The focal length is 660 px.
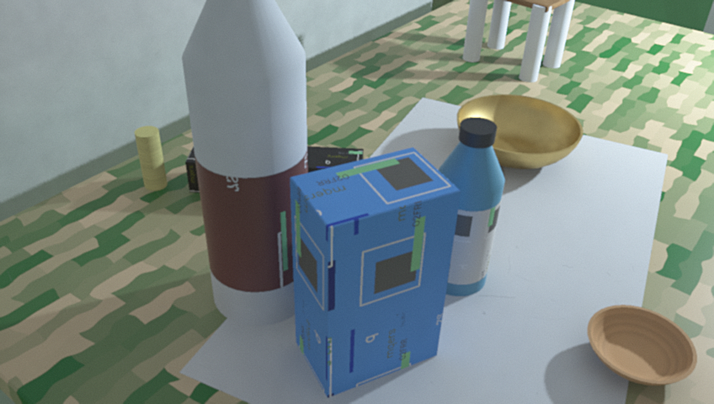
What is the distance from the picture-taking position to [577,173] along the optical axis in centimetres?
79.2

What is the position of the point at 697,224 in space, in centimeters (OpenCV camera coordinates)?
(36.9, 2.4, 71.7)

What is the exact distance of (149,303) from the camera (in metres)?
0.597

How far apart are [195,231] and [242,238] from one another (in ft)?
0.587

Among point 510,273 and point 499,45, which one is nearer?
point 510,273

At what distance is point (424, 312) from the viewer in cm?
51.5

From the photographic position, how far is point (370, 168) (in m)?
0.476

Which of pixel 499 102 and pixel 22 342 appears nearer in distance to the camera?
pixel 22 342

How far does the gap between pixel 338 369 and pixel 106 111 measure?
589 millimetres

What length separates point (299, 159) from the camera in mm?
507

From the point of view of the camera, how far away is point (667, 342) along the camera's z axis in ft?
1.845

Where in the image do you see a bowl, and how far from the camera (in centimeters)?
(642,345), 56.6 centimeters

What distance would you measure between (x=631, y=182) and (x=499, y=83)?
11.09 inches

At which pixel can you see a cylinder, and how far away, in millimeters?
(151,157), 715 millimeters

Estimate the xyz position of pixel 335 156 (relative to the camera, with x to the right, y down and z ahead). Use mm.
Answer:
(-24, -51, 732)

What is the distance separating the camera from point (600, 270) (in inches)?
25.60

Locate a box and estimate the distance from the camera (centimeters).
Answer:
[370, 265], 45.6 centimeters

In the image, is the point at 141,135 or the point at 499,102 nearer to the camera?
the point at 141,135

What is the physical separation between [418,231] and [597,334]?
0.214m

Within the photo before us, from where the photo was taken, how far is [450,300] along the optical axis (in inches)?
24.01
